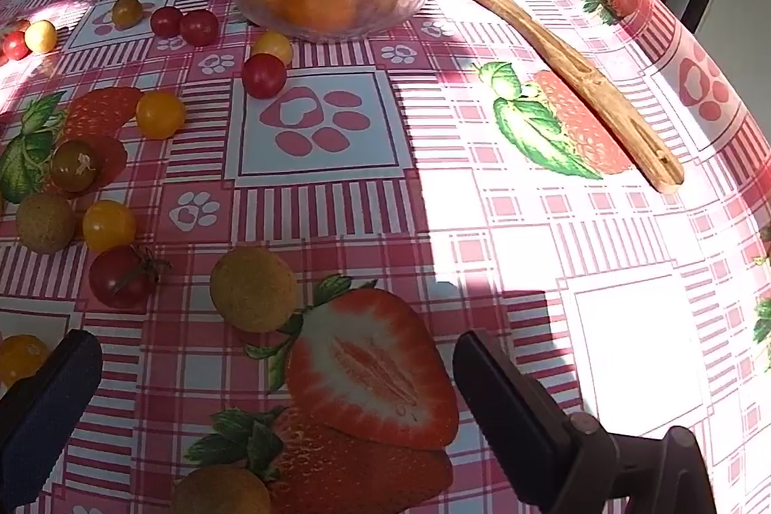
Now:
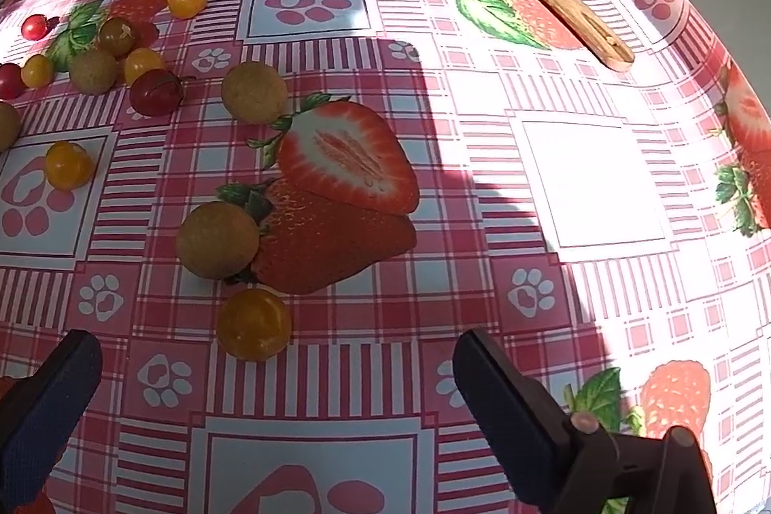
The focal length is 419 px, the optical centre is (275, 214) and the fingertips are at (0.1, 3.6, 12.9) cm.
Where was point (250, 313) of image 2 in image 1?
out of view
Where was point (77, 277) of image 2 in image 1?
[57, 503]
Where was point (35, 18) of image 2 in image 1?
out of view
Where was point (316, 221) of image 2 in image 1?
[336, 465]
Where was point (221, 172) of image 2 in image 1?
[216, 392]
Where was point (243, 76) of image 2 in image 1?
[238, 278]
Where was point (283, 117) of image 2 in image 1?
[291, 316]
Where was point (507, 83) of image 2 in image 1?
[559, 238]
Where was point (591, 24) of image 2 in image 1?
[640, 133]
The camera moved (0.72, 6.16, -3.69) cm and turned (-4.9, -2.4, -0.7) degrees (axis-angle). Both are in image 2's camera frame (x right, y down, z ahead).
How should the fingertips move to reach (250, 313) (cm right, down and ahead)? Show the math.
In image 1: out of view, so can't triangulate
Depth ~ 11.8 cm
Right of the camera = (x - centre x) * depth / focal length = (250 - 275) * 11.8 / 419 = -0.7 cm
Down from the camera = (y - centre y) * depth / focal length = (313 - 214) * 11.8 / 419 = 2.8 cm
From the fingertips = (right, down, depth) - fingertips = (-0.7, 2.8, 11.8) - (0.1, 3.6, 12.9) = (-0.8, -0.8, -1.1) cm
Between the fingers? maybe
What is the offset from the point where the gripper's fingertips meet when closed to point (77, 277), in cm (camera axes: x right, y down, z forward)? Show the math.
In image 1: (57, 503)
Lens distortion: too large to triangulate
Depth ~ 14.8 cm
Right of the camera ~ -7.6 cm
Down from the camera ~ 2.4 cm
From the fingertips = (right, down, depth) - fingertips = (-7.6, 2.4, 14.8) - (0.1, 3.6, 12.9) = (-7.7, -1.2, 1.9) cm
Between the fingers? no
